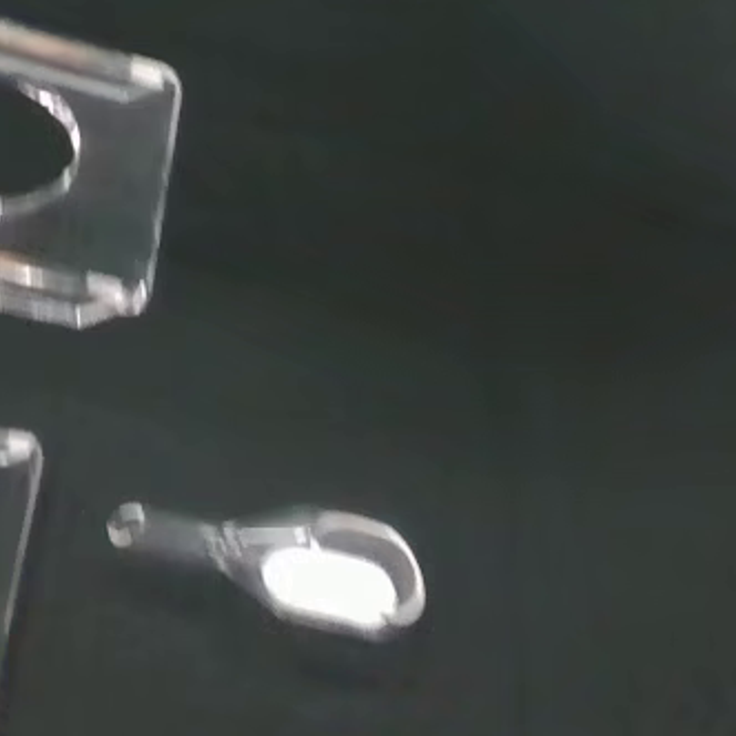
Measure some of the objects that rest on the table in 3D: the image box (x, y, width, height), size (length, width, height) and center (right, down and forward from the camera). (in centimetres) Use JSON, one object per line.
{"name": "clear plastic spoon", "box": [106, 503, 320, 138], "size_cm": [10.9, 2.9, 2.0], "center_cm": [-3.1, 6.4, 46.2]}

